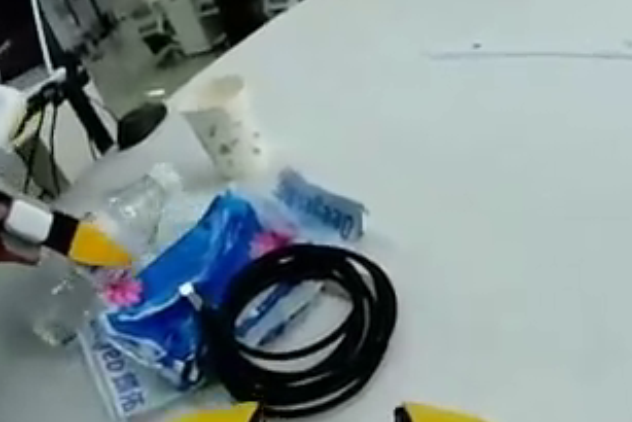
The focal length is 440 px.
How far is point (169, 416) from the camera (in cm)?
22.4
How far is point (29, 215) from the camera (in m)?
0.242
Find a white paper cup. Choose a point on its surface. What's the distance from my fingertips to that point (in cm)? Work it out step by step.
Where the fingertips would meet: at (355, 377), depth ≈ 12.8 cm
White paper cup: at (217, 112), depth ≈ 36.1 cm
Ahead = object depth - fingertip depth = 36.1 - 12.8 = 23.3 cm
Right of the fingertips ≈ -9.9 cm
Down from the fingertips ≈ -13.1 cm
Straight-line distance = sqrt(ahead^2 + right^2 + down^2) = sqrt(23.3^2 + (-9.9)^2 + (-13.1)^2) = 28.5 cm
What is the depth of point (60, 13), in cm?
418.6
